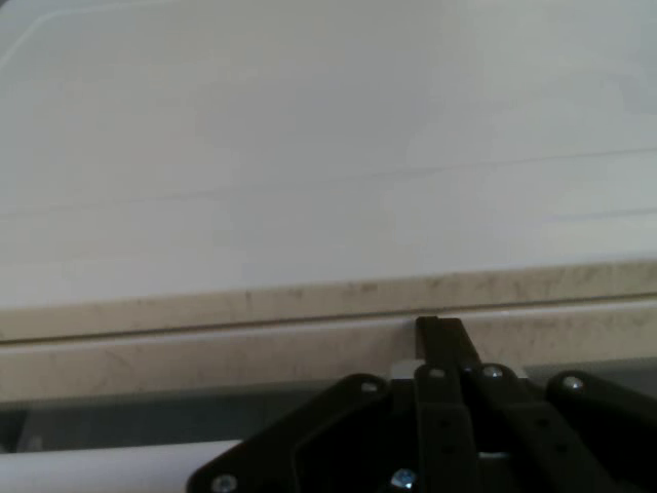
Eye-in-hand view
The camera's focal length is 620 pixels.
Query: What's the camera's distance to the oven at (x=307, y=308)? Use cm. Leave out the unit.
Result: 20.3
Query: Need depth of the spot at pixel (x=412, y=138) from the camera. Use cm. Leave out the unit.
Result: 26.1
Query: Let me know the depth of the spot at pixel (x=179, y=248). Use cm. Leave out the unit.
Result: 22.1
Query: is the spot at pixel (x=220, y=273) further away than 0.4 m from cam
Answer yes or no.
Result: no
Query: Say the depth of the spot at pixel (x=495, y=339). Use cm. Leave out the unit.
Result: 20.7
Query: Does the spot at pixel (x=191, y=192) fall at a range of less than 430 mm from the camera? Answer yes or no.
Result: yes
